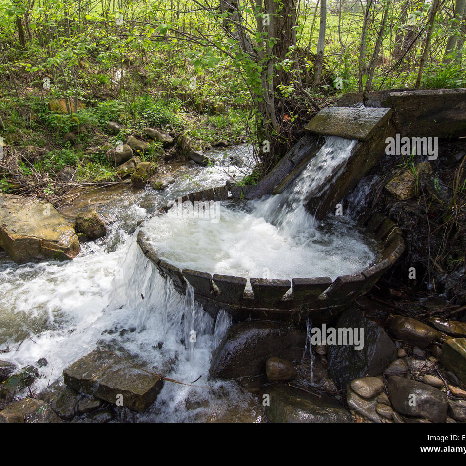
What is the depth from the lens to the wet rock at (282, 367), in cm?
283.8
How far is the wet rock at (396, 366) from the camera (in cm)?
265.0
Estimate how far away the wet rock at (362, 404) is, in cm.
248.3
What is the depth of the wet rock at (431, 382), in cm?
252.0
